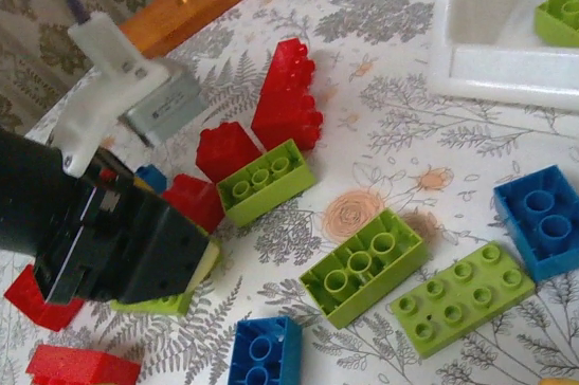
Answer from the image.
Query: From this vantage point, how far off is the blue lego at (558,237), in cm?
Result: 19.7
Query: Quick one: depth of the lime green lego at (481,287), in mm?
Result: 195
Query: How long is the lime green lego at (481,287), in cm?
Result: 6.3
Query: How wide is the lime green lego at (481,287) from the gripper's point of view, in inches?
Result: 1.2
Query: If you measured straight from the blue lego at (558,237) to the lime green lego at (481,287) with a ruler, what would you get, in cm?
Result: 4.5
